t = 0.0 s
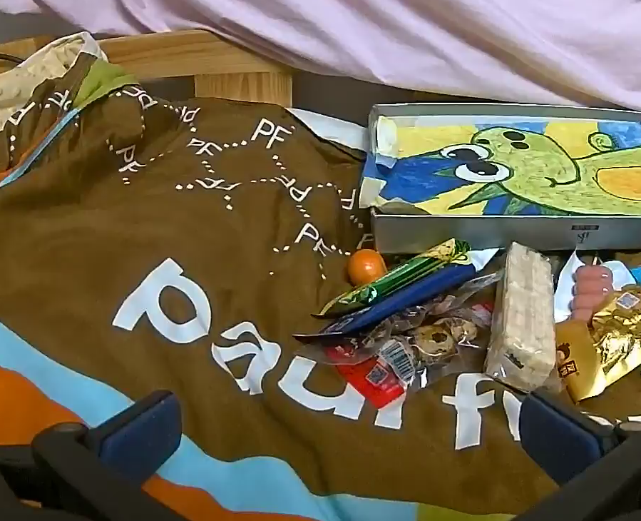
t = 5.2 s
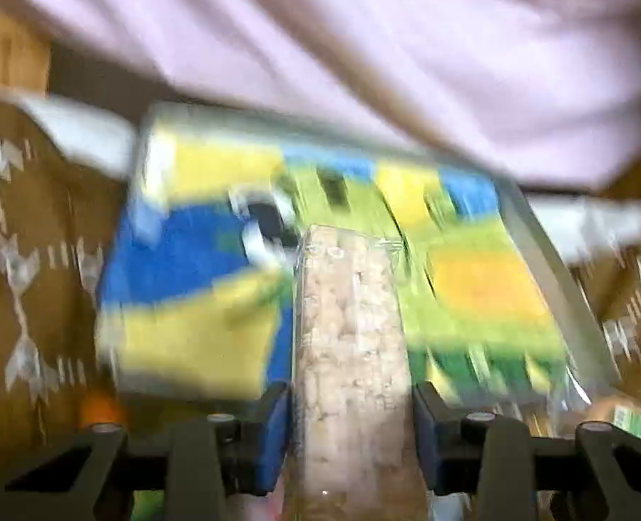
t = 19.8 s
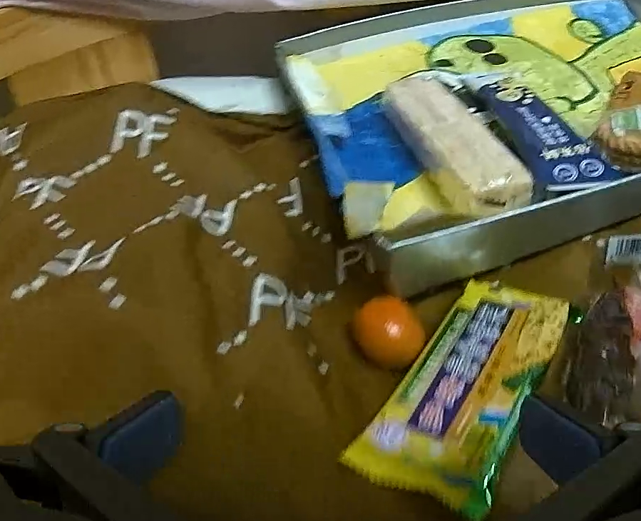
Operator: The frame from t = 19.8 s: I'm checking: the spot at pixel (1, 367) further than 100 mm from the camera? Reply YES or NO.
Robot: YES
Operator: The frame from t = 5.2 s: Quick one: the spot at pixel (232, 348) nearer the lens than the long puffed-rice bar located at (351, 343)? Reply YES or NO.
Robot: NO
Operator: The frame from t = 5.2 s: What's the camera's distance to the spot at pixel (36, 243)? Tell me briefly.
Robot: Around 298 mm.
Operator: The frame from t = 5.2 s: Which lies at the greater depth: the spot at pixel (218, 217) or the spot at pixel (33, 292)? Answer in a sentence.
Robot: The spot at pixel (218, 217) is the more distant one.
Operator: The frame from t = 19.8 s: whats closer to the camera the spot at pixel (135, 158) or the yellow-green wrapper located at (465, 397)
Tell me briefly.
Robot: The yellow-green wrapper located at (465, 397).
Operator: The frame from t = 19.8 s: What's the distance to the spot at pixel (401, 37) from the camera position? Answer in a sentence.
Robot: The camera is 402 mm from the spot at pixel (401, 37).
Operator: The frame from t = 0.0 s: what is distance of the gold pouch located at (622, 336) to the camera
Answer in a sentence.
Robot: It's roughly 298 mm from the lens.
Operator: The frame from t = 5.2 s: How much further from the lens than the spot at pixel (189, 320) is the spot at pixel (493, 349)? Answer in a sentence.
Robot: It's 68 mm farther away.
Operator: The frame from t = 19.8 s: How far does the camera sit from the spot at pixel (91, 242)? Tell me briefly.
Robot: 234 mm.
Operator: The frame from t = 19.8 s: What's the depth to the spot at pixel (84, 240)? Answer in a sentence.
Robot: I'd estimate 234 mm.
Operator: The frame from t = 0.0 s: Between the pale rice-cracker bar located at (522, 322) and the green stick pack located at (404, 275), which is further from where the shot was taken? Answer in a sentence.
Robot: That's the green stick pack.
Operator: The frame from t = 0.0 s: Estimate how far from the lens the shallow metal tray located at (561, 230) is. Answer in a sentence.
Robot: That's 378 mm.
